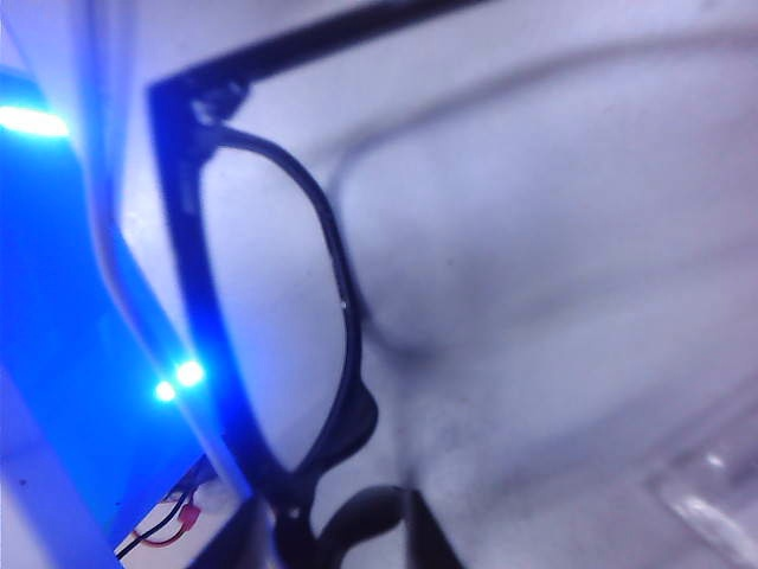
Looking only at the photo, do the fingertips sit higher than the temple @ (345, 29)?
No

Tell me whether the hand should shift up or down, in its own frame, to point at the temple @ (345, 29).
Up

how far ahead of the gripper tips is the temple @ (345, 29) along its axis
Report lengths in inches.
Around 2.5 inches

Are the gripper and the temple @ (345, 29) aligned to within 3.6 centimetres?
No

